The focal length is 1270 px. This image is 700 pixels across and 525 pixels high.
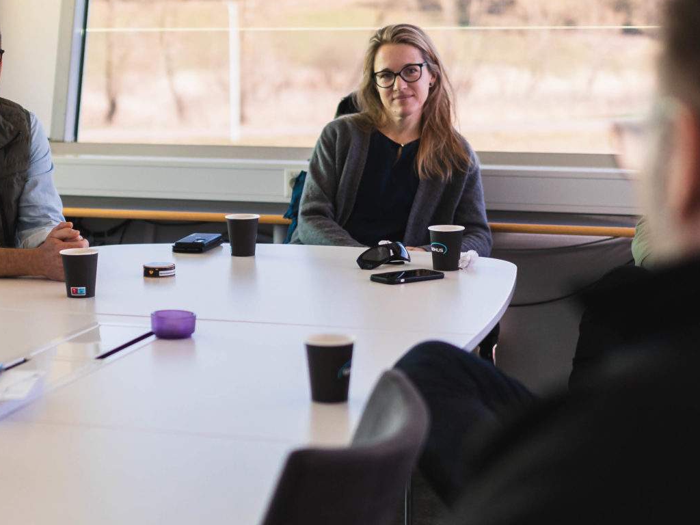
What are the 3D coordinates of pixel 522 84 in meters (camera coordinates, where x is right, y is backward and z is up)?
(0.66, -5.08, 0.69)

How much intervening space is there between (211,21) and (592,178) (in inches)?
67.9

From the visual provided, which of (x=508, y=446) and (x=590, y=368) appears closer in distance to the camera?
(x=508, y=446)

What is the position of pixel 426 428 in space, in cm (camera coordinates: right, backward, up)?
(8, -142, -18)

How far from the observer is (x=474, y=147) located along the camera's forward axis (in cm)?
505

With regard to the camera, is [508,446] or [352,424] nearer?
[508,446]

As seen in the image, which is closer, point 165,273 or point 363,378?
point 363,378

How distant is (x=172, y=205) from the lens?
5.14m

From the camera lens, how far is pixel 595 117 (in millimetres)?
5059

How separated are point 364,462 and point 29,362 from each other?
1.07 meters

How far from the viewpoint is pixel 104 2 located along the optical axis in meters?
5.38

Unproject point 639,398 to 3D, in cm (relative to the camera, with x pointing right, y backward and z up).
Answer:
(16, -73, -8)

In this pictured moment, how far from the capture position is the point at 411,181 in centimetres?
415

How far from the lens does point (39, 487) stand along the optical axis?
154 centimetres

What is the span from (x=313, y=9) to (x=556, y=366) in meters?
1.73

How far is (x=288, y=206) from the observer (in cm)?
441

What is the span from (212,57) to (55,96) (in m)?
0.69

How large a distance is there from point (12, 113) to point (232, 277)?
0.93 m

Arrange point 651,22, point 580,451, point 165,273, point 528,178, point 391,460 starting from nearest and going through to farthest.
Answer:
point 580,451 → point 651,22 → point 391,460 → point 165,273 → point 528,178

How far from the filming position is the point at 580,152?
508 cm

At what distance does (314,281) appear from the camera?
3.06 metres

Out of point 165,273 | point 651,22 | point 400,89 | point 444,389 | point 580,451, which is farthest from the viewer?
point 400,89

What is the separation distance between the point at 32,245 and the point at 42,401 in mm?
1620
